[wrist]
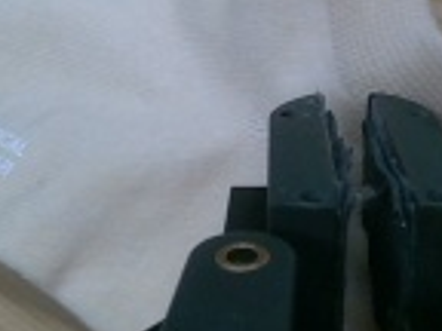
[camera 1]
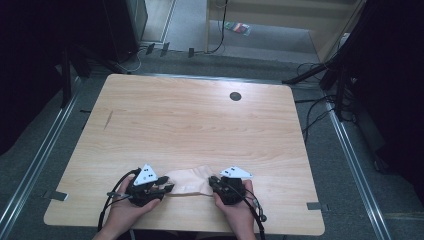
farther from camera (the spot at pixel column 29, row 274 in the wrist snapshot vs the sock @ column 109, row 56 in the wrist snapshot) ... The sock @ column 109, row 56 in the wrist snapshot
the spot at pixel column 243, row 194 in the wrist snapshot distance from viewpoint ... 8.6 centimetres
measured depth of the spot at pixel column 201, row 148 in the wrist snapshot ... 10.4 centimetres
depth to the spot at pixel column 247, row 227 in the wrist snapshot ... 8.0 centimetres
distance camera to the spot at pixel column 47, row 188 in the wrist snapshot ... 11.0 centimetres
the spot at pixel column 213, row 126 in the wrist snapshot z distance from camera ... 10.7 centimetres
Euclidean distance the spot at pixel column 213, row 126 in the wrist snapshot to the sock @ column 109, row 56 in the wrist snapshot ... 3.0 centimetres
